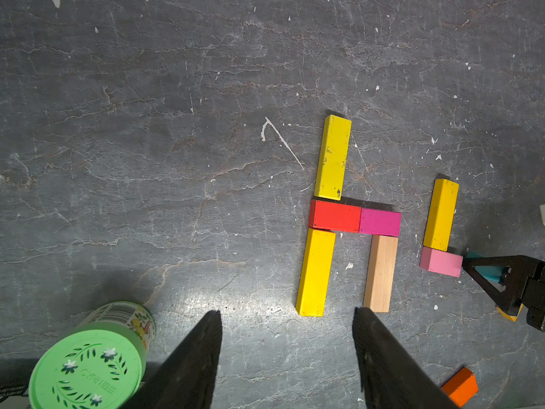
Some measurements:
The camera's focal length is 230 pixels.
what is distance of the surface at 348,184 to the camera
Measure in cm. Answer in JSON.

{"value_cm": 27.6}

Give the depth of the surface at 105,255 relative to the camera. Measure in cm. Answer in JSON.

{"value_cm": 22.1}

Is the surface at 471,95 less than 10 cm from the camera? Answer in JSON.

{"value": false}

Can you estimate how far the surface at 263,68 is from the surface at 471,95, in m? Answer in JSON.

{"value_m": 0.320}

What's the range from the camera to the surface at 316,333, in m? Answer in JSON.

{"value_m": 0.274}

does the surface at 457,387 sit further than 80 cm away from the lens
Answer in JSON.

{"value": false}

